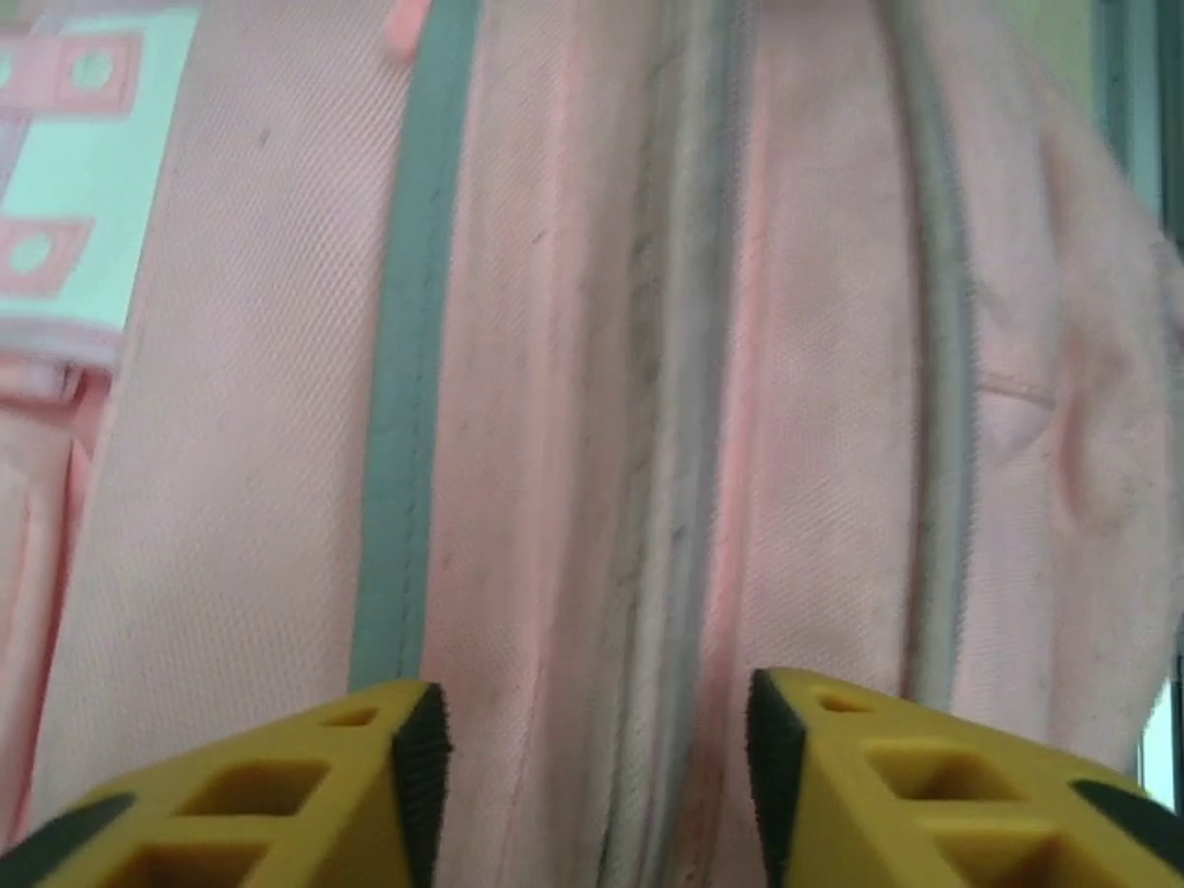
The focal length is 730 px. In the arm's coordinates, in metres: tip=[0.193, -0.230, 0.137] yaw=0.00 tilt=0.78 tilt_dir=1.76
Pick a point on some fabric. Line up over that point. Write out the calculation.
Fabric: pixel (555, 370)
Where the gripper would land: (600, 712)
Offset right in the image ≈ -0.019 m
Offset up in the image ≈ 0.070 m
Image right, in the arm's axes = (cos(yaw), sin(yaw)) = (cos(0.00), sin(0.00)) = (1.000, 0.000)
Image up, in the arm's axes = (-sin(yaw), cos(yaw)) = (0.000, 1.000)
Move = offset right * image right + offset up * image up = -0.019 * (1.000, 0.000) + 0.070 * (0.000, 1.000) = (-0.019, 0.070) m
New position = tip + move = (0.193, -0.230) + (-0.019, 0.070) = (0.174, -0.160) m
Distance to move = sqrt((-0.019)^2 + 0.070^2) = 0.073 m
Lined up to begin with (within 0.02 m)? 0.073 >= 0.02, so no
